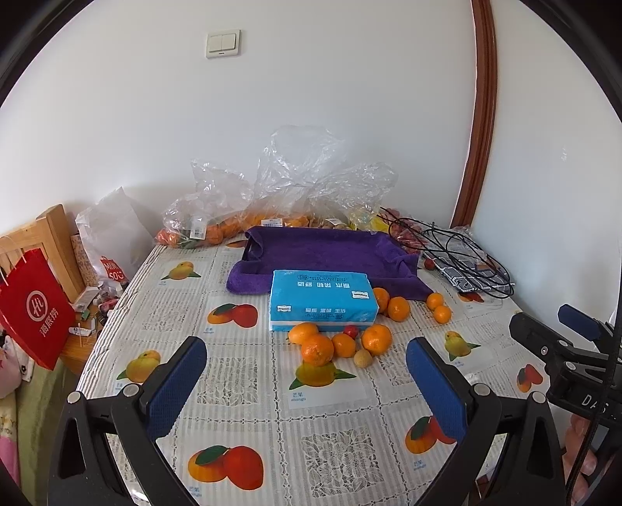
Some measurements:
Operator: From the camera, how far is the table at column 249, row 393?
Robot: approximately 25.7 centimetres
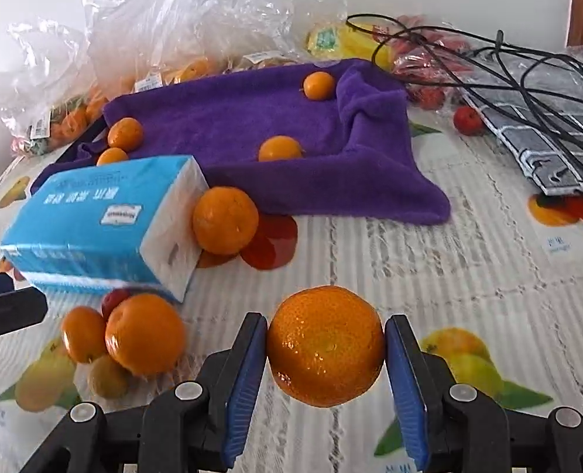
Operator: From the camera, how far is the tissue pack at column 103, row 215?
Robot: approximately 19.8 centimetres
